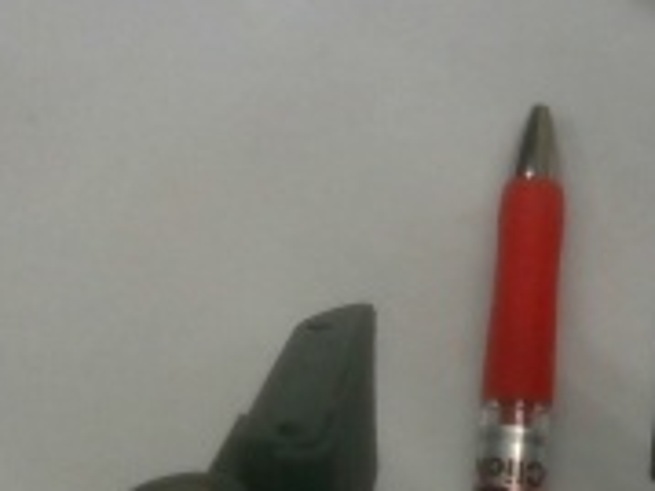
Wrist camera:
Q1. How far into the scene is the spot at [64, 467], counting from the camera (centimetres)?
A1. Approx. 14.9 centimetres.

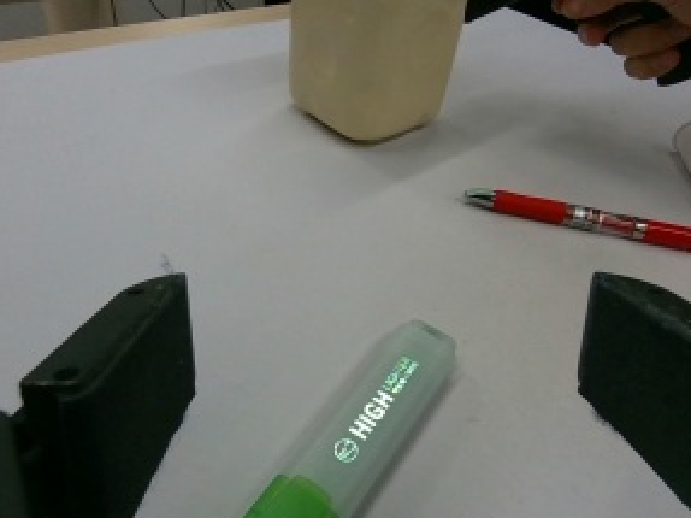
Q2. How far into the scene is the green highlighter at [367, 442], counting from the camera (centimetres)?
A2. Approx. 16.8 centimetres.

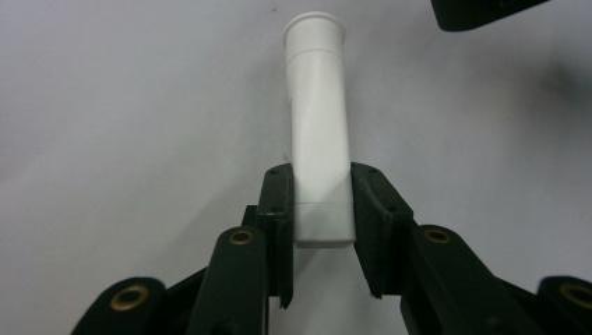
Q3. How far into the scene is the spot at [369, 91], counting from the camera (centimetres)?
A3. Approx. 16.6 centimetres.

